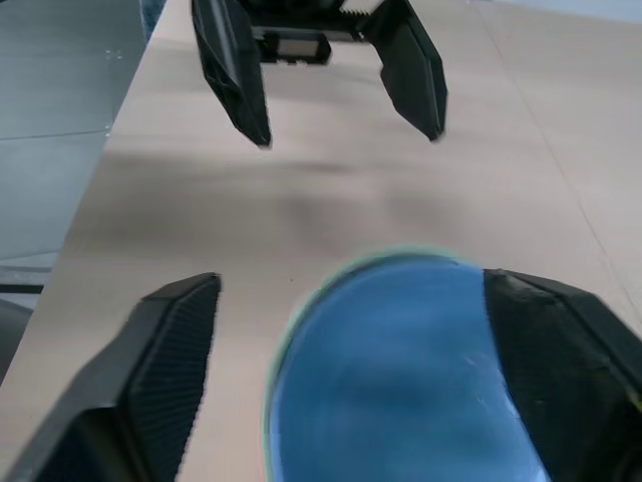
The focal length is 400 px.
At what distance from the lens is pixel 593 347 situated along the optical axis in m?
0.063

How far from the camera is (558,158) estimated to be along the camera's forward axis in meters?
0.395

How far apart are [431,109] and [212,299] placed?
0.356 ft

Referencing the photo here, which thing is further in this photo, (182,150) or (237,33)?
(182,150)

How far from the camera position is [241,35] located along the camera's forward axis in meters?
0.129

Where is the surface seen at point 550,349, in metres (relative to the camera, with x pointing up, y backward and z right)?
(-0.020, -0.073, 0.044)

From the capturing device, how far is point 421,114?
0.513ft

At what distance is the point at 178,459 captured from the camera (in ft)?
0.230

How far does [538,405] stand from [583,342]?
2.0cm

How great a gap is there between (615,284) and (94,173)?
1.370ft

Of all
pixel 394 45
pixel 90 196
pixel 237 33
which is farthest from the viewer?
pixel 90 196

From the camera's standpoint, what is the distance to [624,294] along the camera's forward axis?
0.318 meters

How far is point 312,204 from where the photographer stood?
0.972 ft

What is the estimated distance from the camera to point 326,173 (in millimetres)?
311

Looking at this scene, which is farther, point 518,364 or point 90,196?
point 90,196

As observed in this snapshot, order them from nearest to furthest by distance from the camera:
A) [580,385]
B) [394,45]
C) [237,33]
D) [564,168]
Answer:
[580,385]
[237,33]
[394,45]
[564,168]

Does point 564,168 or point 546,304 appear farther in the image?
point 564,168

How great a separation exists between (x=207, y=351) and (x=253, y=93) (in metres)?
0.083

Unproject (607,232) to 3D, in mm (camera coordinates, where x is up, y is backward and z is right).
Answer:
(7, -353, 264)

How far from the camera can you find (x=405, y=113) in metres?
0.170

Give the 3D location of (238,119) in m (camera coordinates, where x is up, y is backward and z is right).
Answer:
(0.041, -0.134, -0.026)
